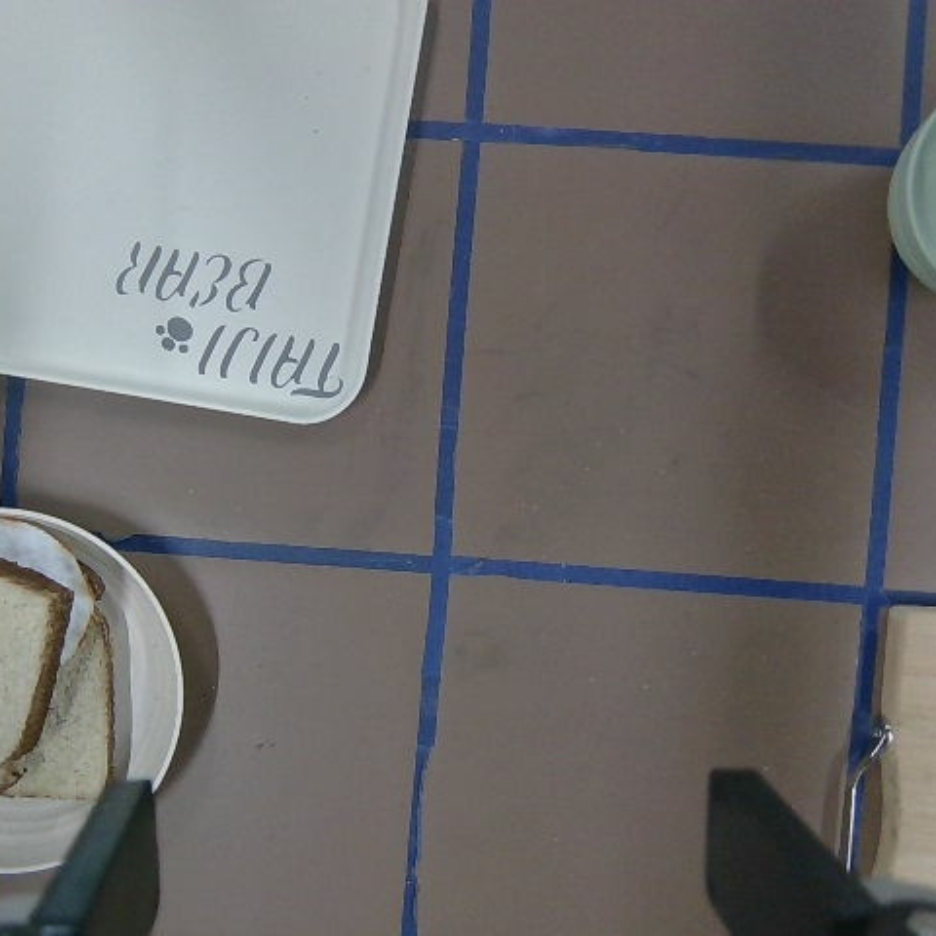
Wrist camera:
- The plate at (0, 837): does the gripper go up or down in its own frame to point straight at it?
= down
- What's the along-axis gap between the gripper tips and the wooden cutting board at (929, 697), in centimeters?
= 31.3
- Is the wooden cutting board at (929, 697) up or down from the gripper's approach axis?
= down
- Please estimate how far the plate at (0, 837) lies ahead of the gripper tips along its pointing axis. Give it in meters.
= 0.333
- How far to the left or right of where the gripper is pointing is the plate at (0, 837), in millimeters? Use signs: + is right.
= -215
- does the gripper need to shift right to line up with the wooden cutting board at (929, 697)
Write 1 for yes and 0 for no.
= 1
